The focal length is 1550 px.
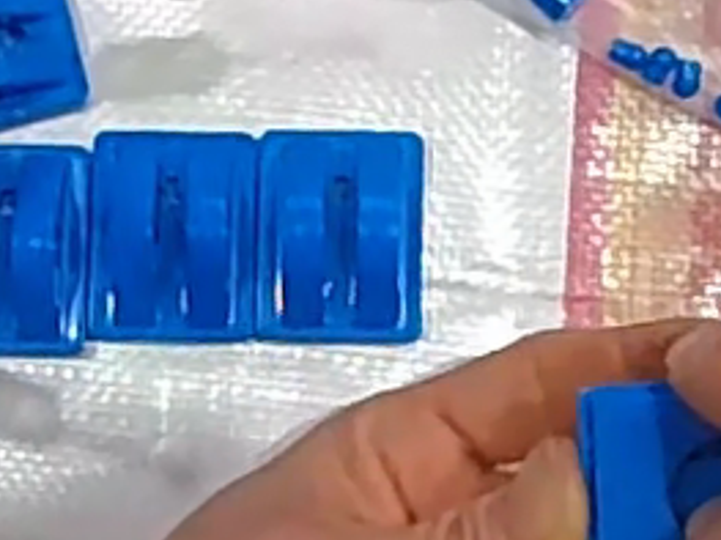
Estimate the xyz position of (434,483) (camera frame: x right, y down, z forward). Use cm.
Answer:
(1.3, 3.8, 27.7)

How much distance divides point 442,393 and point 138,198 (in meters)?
0.080

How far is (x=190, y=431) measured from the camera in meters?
0.319

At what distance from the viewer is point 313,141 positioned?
32.1 cm

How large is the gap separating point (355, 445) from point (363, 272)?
47 mm

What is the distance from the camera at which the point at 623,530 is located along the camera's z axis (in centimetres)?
23.7

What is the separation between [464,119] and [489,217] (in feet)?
0.072

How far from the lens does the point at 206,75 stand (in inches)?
13.00

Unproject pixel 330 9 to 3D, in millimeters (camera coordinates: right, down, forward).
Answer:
(-7, -56, 333)

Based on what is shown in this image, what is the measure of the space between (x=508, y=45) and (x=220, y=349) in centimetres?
8.9

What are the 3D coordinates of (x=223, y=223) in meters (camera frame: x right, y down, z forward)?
(-0.028, -0.010, 0.317)

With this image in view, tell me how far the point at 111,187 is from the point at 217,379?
1.80 inches

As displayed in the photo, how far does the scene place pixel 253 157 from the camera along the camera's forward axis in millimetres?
321

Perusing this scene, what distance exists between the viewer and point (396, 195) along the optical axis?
0.321 m

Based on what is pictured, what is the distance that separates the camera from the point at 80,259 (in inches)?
12.50

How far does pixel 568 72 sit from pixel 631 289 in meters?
0.048

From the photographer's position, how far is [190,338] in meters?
0.319

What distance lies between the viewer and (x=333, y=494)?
0.910 ft
